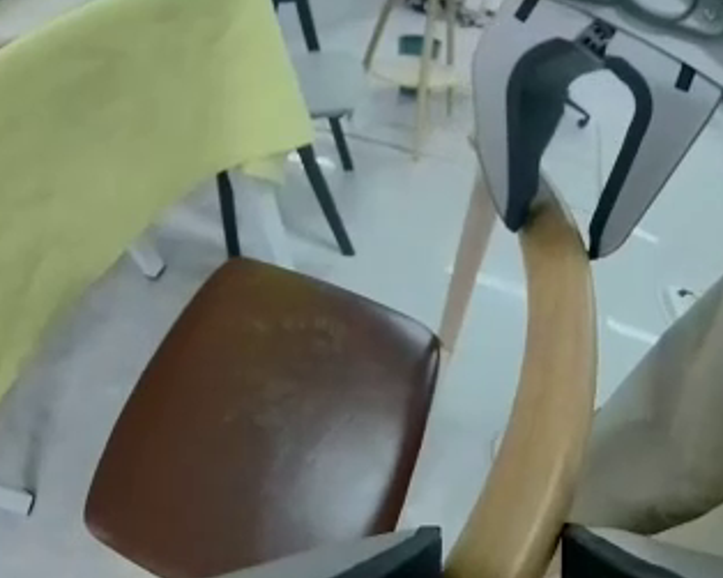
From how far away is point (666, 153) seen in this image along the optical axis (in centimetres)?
10.1

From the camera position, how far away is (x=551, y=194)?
168 mm

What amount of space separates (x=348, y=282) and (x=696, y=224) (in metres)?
1.769

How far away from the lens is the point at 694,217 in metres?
1.310

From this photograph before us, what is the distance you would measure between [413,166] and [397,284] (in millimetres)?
641

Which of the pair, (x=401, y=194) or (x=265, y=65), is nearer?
(x=265, y=65)

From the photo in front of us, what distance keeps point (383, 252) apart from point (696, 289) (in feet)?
4.231

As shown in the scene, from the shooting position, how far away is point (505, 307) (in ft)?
3.409

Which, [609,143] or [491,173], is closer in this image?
[491,173]

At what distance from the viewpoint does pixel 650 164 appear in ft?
0.353

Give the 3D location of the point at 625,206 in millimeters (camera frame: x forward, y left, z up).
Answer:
(122, -109, 42)

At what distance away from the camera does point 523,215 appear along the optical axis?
0.166 m

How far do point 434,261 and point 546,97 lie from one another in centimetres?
100.7

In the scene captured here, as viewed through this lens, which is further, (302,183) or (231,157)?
(302,183)

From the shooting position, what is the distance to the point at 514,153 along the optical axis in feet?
0.508

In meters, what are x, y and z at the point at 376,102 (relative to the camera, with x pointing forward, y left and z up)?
(1.888, -0.031, 1.006)

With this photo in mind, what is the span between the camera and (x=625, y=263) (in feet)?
3.673

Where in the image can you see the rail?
(537, 388)
